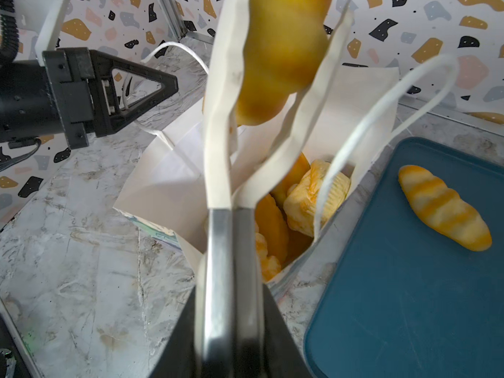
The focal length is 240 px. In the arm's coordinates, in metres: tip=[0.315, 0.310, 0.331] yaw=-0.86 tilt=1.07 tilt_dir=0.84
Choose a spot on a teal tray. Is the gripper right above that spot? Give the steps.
Teal tray: at (416, 312)
Spot straight below the gripper: (227, 297)
Error right in the picture ≈ 0.177 m
Error up in the picture ≈ 0.007 m, ignoring height (the point only appears below the landing spot because of the viewpoint)
Picture right, in the arm's axes = (cos(yaw), sin(yaw)) = (cos(-0.86), sin(-0.86)) = (0.652, -0.758)
Picture up, in the arm's axes = (-sin(yaw), cos(yaw)) = (0.758, 0.652)
Move = error right · picture right + error up · picture up = 0.177 · (0.652, -0.758) + 0.007 · (0.758, 0.652) = (0.121, -0.130) m
Goal = tip + move = (0.315, 0.310) + (0.121, -0.130) = (0.436, 0.180) m
Length of the move = √(0.121² + (-0.130)²) = 0.178 m
Lined up (within 0.02 m)? 0.178 ≥ 0.02, so no
